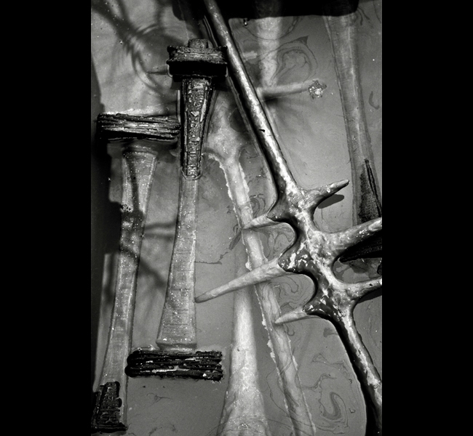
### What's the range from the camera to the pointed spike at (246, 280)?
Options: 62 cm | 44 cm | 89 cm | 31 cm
89 cm

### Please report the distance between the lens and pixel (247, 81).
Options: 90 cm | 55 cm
90 cm

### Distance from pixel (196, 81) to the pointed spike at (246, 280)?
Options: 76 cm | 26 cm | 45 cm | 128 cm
26 cm

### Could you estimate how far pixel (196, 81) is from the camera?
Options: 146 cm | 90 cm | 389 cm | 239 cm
90 cm

